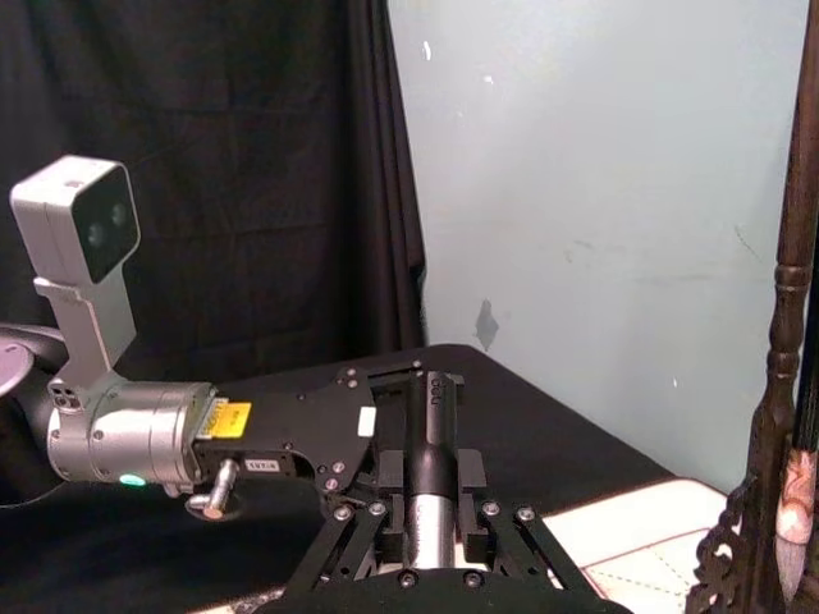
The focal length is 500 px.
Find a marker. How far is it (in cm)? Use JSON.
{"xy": [433, 448], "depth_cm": 16.1}
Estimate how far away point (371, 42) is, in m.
0.74
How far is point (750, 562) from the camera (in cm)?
24.9
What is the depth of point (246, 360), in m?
0.83
